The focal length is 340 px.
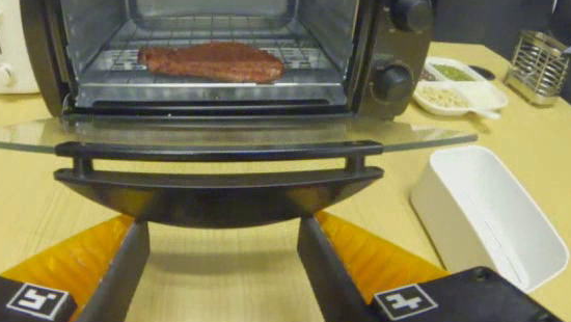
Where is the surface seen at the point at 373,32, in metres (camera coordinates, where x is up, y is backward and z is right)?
(0.113, -0.245, 0.075)

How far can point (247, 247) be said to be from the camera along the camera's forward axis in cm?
21.2

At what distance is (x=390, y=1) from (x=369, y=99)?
0.101 meters

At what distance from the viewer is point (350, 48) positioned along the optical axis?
0.267 m

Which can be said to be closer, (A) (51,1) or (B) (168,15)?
(A) (51,1)

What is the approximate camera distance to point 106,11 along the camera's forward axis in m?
0.295

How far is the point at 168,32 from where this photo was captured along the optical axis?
0.378 metres

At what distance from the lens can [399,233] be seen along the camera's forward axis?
0.229m

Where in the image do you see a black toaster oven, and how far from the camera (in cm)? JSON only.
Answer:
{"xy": [401, 18], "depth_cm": 22.8}

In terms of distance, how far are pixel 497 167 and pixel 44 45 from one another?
0.373m

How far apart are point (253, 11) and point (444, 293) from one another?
1.447ft

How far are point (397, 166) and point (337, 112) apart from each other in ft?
0.256

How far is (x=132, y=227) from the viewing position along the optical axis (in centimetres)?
12.9

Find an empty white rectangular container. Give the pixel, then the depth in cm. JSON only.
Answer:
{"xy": [490, 218], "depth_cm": 23.0}

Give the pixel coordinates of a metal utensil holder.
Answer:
[536,69]

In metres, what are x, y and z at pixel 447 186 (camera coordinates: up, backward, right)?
(-0.025, -0.205, 0.109)

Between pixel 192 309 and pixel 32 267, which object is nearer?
pixel 32 267

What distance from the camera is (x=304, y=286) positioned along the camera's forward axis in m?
0.193

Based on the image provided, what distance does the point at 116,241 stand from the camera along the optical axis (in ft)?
0.384

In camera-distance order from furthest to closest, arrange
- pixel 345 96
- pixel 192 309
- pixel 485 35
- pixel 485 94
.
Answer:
pixel 485 35 → pixel 485 94 → pixel 345 96 → pixel 192 309
